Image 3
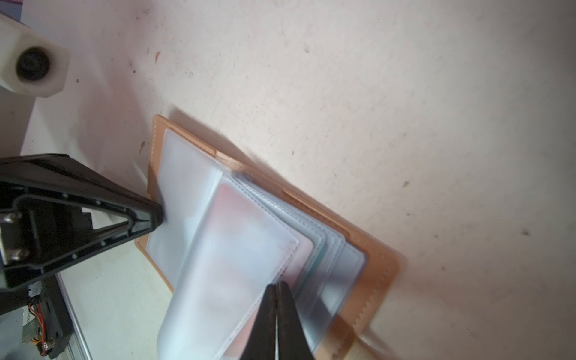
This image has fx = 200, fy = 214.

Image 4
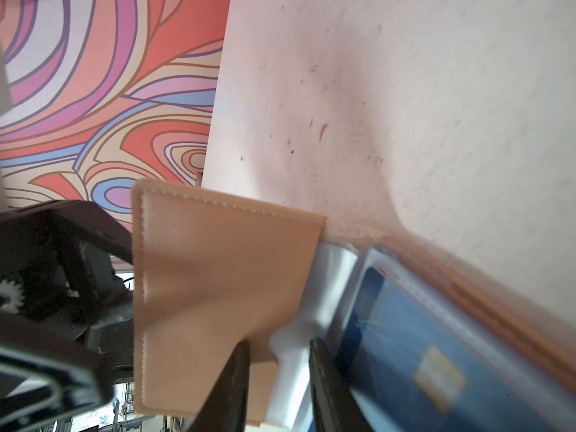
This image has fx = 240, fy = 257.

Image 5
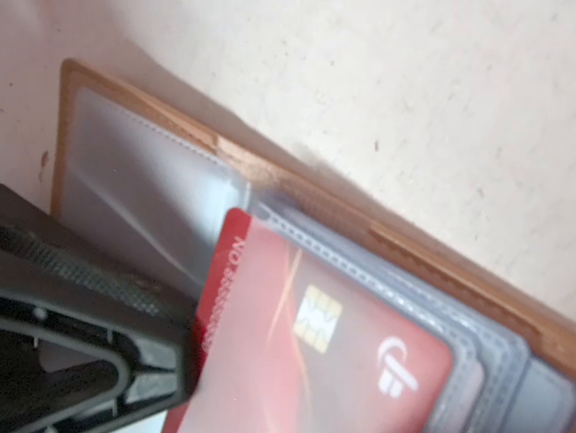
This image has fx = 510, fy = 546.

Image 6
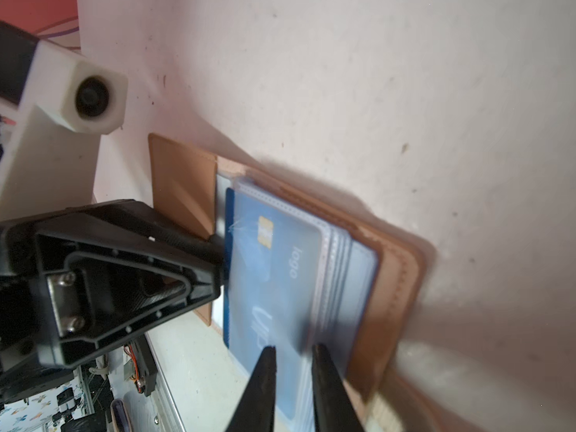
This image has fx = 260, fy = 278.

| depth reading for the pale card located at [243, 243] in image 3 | 10.7 centimetres |
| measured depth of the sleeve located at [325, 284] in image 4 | 9.0 centimetres |
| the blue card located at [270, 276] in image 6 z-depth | 11.4 centimetres |
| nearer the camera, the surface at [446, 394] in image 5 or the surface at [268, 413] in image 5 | the surface at [446, 394] in image 5 |
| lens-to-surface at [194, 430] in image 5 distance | 12.9 centimetres |
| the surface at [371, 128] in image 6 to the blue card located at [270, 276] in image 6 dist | 6.9 centimetres |
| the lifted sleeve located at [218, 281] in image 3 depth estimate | 11.7 centimetres |
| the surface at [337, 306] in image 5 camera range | 10.1 centimetres |
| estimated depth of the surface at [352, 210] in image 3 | 8.8 centimetres |
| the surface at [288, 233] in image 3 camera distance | 9.5 centimetres |
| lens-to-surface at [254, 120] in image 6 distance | 11.2 centimetres |
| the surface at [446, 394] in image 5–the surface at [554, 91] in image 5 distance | 5.3 centimetres |
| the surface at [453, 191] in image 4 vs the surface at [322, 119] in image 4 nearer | the surface at [453, 191] in image 4 |
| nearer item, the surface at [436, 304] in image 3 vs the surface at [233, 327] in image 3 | the surface at [436, 304] in image 3 |
